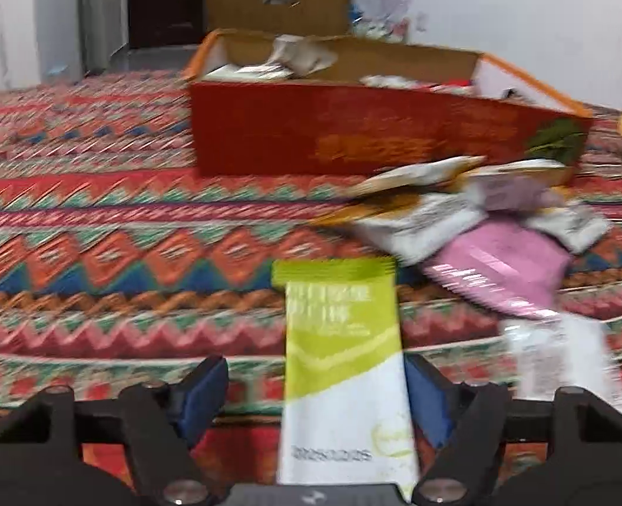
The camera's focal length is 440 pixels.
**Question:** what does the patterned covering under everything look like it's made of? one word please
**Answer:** fabric

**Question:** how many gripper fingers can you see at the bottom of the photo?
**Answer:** two fingers

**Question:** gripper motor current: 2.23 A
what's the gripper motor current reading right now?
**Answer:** the gripper motor current is 2.23 A.

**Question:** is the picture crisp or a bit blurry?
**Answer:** a bit blurry

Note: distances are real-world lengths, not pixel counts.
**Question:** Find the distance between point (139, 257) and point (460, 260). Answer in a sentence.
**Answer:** They're about 17 cm apart.

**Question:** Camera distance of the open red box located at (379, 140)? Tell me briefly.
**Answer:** Approximately 30 cm.

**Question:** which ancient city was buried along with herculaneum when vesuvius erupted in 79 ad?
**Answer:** pompeii was buried in that eruption.

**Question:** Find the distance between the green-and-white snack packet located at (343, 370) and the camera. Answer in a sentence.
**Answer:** Its depth is about 16 cm.

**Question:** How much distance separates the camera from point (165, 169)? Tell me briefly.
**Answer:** Maybe 30 cm.

